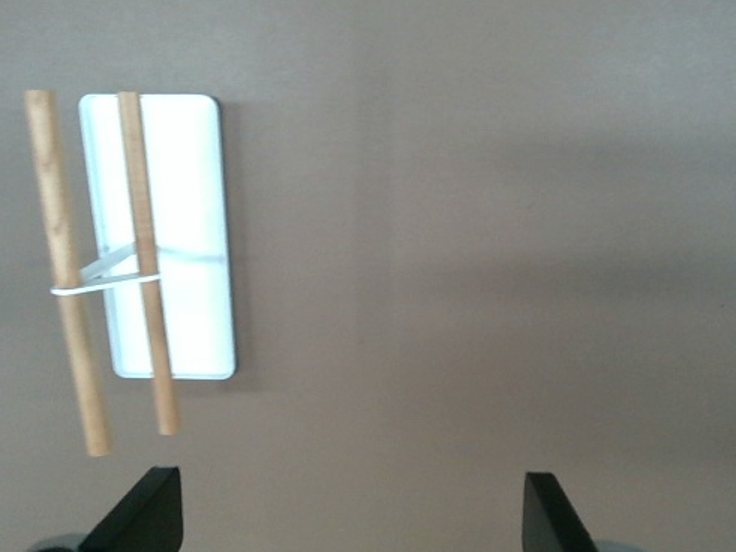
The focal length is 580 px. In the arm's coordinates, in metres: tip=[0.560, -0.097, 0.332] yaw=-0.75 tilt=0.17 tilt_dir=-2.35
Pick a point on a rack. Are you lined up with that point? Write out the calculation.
Rack: at (189, 219)
Where the gripper would land: (378, 259)
Error right in the picture ≈ -0.155 m
Error up in the picture ≈ 0.037 m
Picture right, in the arm's axes = (cos(yaw), sin(yaw)) = (cos(-0.75), sin(-0.75)) = (0.732, -0.682)
Picture up, in the arm's axes = (-sin(yaw), cos(yaw)) = (0.682, 0.732)
Move = error right * picture right + error up * picture up = -0.155 * (0.732, -0.682) + 0.037 * (0.682, 0.732) = (-0.088, 0.133) m
Target = tip + move = (0.560, -0.097) + (-0.088, 0.133) = (0.472, 0.036) m
Distance to move = sqrt((-0.088)^2 + 0.133^2) = 0.159 m
Lined up (within 0.02 m)? 0.159 >= 0.02, so no
